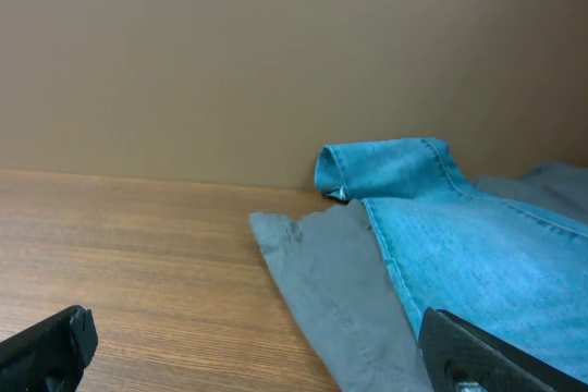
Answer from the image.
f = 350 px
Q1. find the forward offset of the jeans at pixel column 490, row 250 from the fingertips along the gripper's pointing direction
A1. About 24.6 cm.

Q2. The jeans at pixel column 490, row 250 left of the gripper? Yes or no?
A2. No

